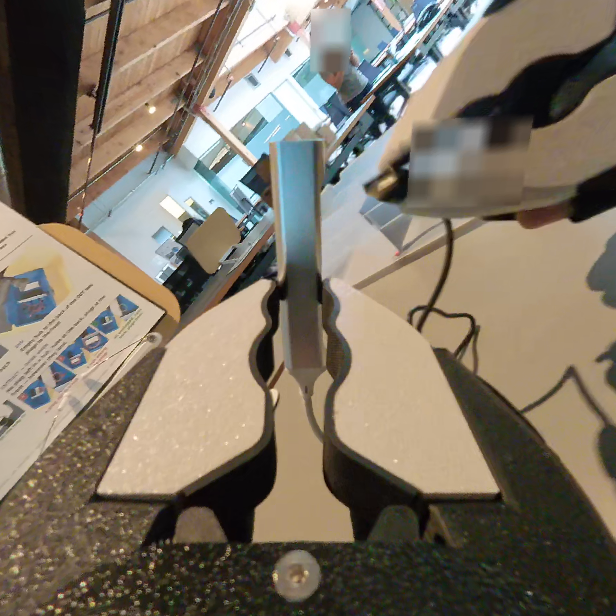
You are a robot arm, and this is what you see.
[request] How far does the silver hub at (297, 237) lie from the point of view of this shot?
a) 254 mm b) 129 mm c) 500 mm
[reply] b
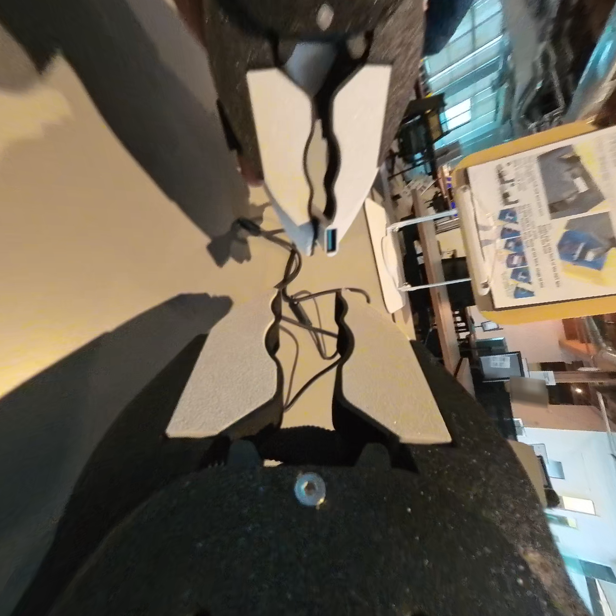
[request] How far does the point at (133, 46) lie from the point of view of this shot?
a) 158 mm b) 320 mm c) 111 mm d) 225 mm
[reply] a
